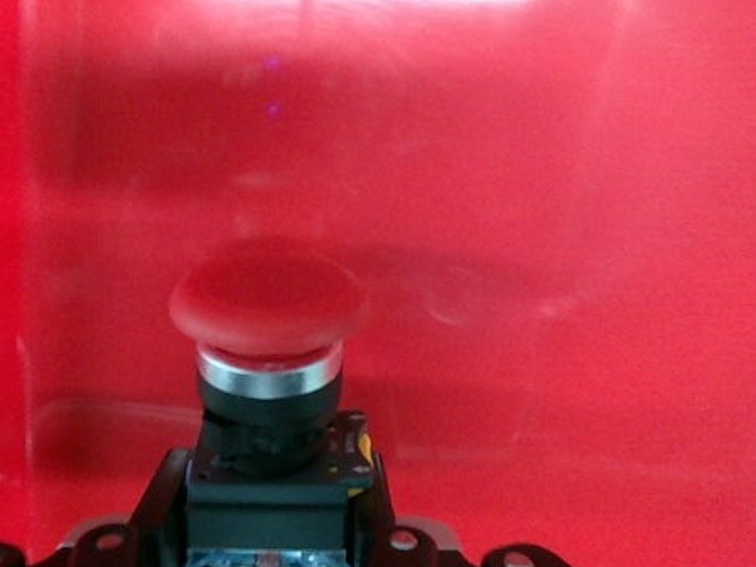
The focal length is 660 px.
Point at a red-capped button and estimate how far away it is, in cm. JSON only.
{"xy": [270, 296], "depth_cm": 12.5}
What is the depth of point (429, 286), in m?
0.174
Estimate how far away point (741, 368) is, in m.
0.187
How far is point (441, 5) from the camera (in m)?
0.153
